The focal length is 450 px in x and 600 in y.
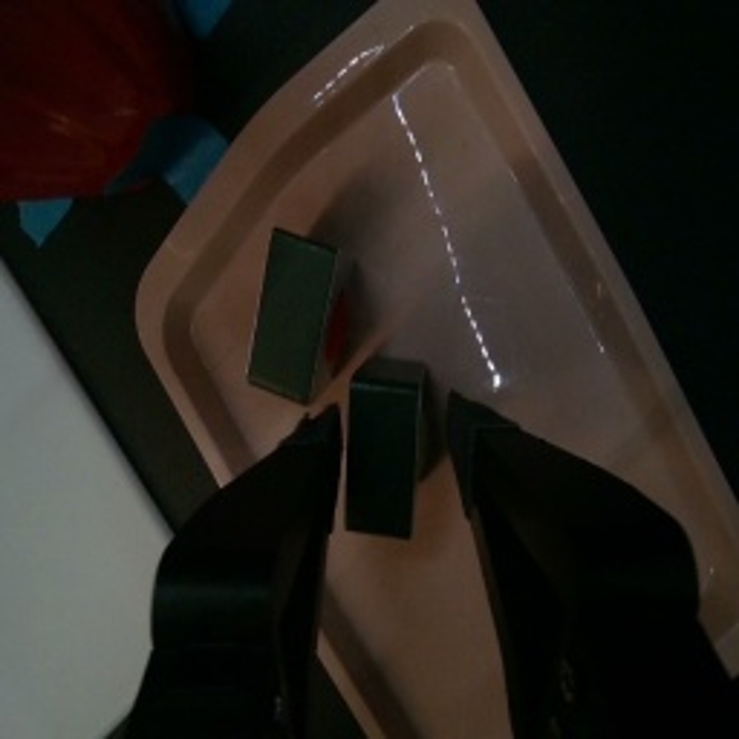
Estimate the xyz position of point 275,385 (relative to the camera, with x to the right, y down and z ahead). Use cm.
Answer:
(-2.8, 0.3, 13.2)

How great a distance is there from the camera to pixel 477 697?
179 millimetres

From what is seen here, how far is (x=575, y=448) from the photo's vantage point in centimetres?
16.5

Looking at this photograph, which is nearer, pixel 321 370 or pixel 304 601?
pixel 304 601

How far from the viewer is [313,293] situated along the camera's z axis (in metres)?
0.129

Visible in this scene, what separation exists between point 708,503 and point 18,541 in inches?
10.71

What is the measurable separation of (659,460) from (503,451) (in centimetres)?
9.6

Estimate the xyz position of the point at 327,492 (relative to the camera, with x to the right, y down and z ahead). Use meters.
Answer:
(-0.012, 0.025, 0.126)

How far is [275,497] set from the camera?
0.090 meters

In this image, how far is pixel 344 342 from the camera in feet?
0.548

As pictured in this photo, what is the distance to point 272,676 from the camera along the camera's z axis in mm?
72

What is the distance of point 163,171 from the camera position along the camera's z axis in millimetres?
166

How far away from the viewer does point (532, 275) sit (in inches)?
6.29

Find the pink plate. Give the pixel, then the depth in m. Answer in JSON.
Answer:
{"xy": [549, 318], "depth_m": 0.161}

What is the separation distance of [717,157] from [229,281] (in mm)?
175

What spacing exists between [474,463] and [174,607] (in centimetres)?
7.7

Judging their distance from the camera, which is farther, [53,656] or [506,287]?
[53,656]

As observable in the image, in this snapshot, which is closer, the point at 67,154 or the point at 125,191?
the point at 67,154
